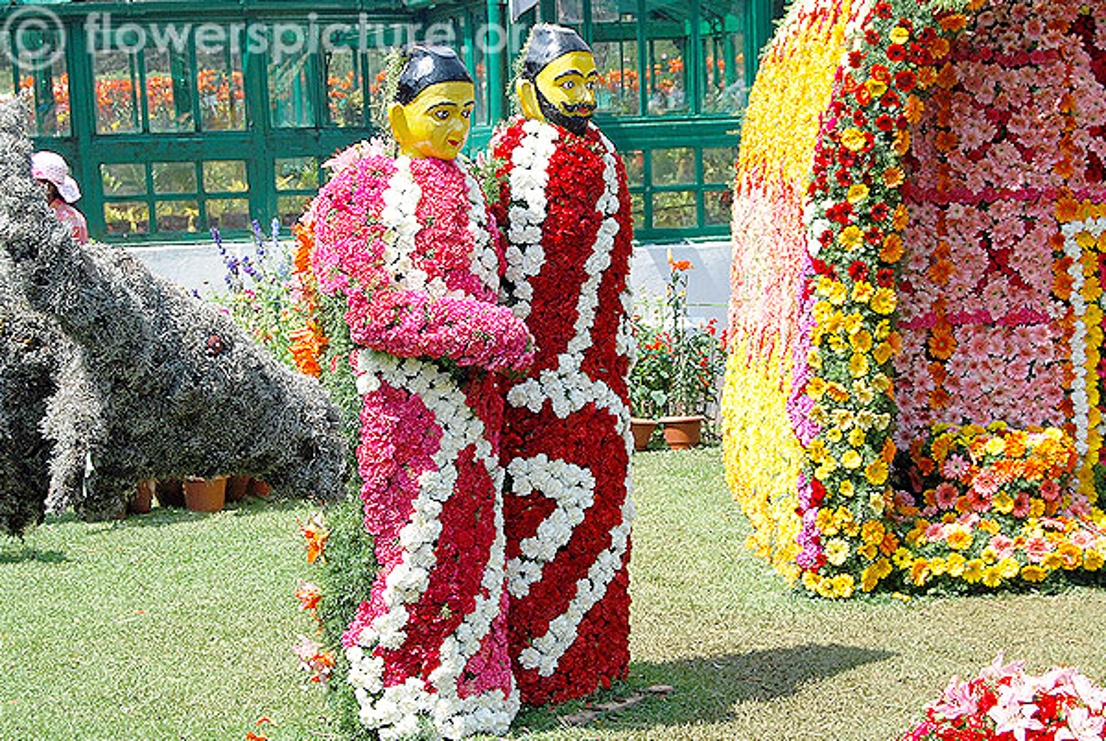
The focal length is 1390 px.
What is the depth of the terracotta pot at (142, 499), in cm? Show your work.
Edge pixels: (144, 480), (144, 514)
Physical size ≈ 23.0 cm
Apparent size = 514 - 480 = 34 px
Distance = focal length * physical size / apparent size = 1390 * 23.0 / 34 = 940.3 cm
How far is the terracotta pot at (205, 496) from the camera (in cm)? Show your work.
Edge pixels: (183, 494), (226, 494)
Physical size ≈ 28.9 cm
Apparent size = 226 - 183 = 43 px
Distance = focal length * physical size / apparent size = 1390 * 28.9 / 43 = 934.2 cm
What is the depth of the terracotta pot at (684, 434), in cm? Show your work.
Edge pixels: (658, 421), (704, 421)
Physical size ≈ 35.5 cm
Apparent size = 704 - 658 = 46 px
Distance = focal length * physical size / apparent size = 1390 * 35.5 / 46 = 1072.7 cm
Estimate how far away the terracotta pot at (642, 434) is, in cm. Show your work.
Edge pixels: (642, 418), (642, 451)
Physical size ≈ 25.7 cm
Apparent size = 451 - 418 = 33 px
Distance = focal length * physical size / apparent size = 1390 * 25.7 / 33 = 1082.5 cm
